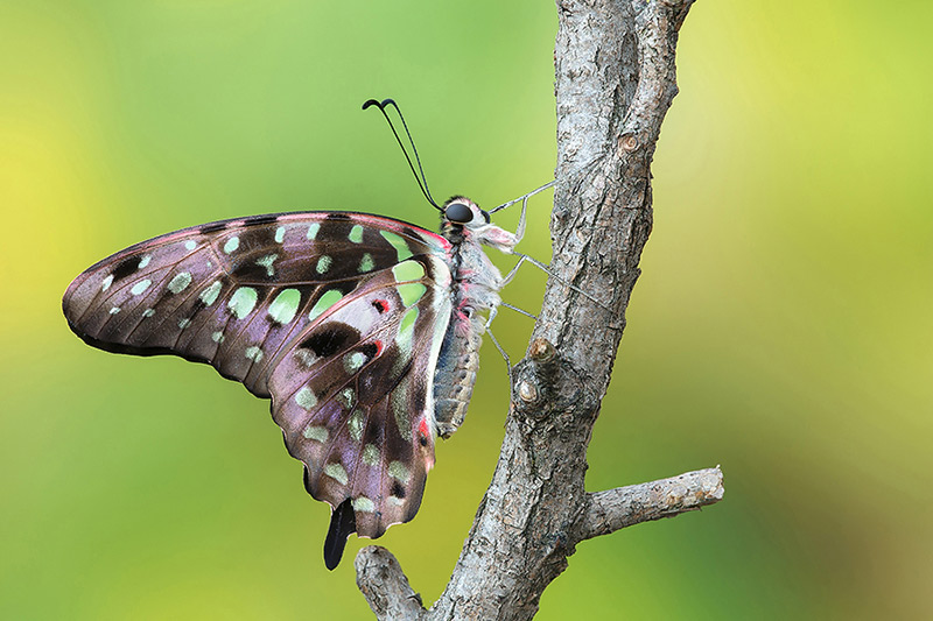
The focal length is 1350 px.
Give the 3D distance separating the small twig near (x=650, y=501) and the butterfly near (x=318, y=334). Around 2 inches.
Estimate the camera's range to the butterfly. Around 7 inches.
